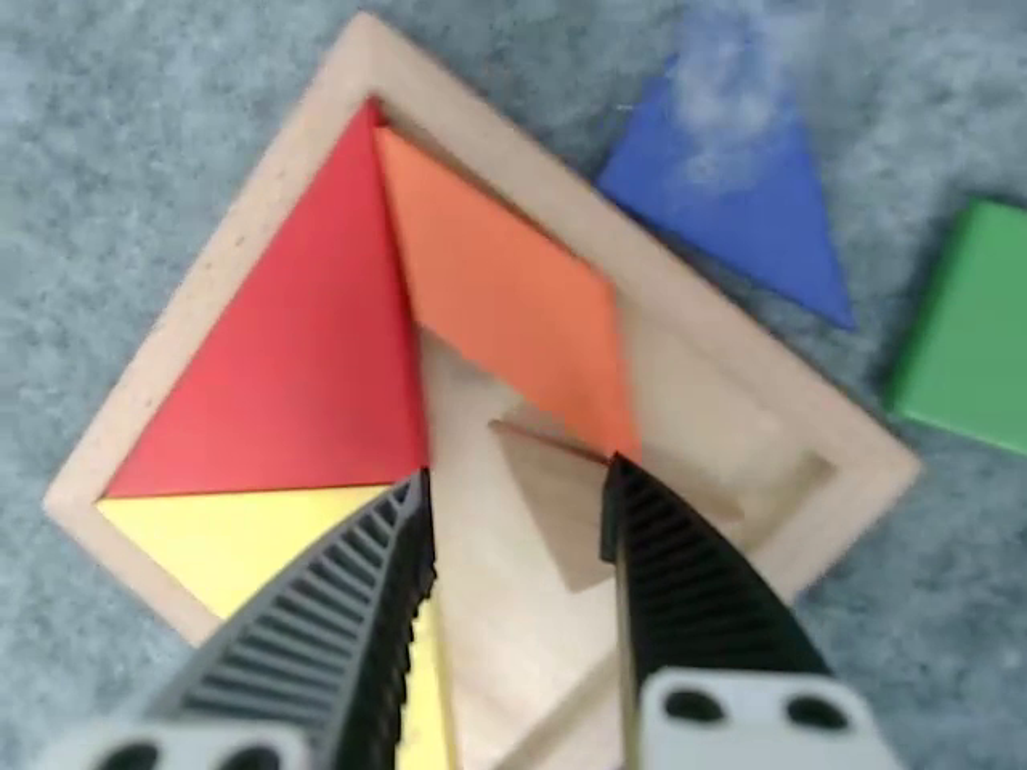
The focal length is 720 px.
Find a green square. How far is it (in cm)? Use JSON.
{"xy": [970, 328], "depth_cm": 11.0}
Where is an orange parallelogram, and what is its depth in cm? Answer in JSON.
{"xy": [514, 287], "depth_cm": 12.6}
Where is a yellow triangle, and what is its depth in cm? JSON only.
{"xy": [239, 536], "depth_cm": 14.4}
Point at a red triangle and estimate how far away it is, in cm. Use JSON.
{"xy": [305, 363], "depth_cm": 13.5}
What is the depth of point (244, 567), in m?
0.145
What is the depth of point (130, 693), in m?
0.165
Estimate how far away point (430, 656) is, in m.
0.140
